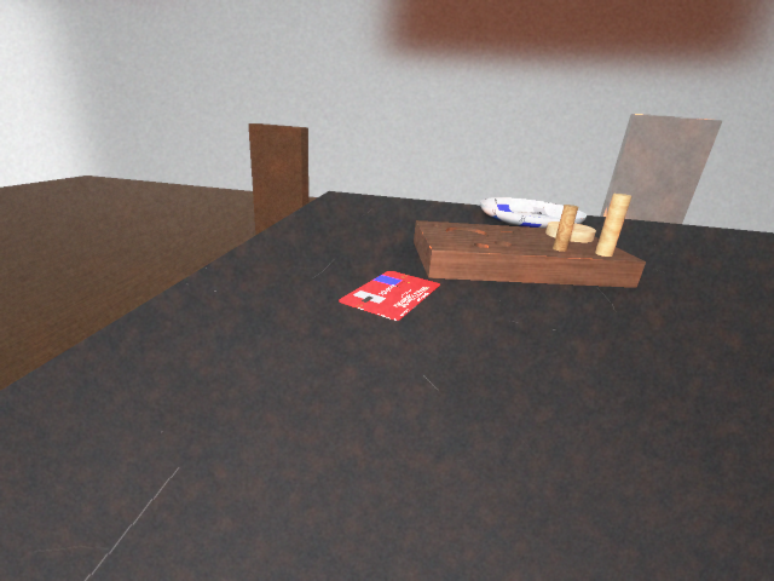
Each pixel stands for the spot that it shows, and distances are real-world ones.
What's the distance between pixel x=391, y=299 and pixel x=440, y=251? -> 8cm
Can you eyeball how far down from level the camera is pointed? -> 24°
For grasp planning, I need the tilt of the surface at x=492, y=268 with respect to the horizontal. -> 90°
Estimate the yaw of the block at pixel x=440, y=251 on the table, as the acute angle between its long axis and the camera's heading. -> 85°
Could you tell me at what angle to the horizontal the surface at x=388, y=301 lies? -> 0°
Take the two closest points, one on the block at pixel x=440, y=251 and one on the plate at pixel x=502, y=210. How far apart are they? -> 8cm
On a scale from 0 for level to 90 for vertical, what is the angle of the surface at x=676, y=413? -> 0°
